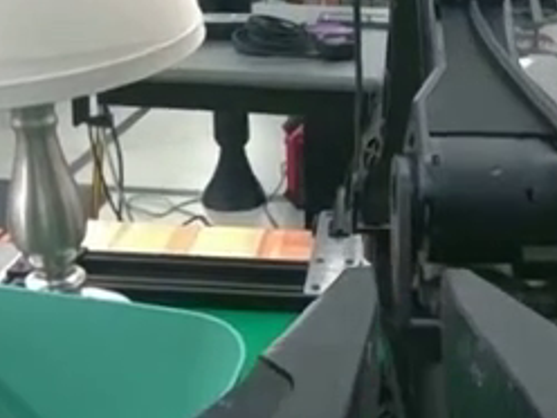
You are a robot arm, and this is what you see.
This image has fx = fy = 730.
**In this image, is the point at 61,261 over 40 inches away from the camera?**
No

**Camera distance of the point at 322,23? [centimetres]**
116.3 centimetres

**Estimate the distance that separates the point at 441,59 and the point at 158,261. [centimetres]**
51.1 centimetres

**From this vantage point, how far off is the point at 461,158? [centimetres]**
28.6 centimetres

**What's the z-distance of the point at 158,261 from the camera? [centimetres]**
77.7 centimetres

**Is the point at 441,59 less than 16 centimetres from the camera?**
No

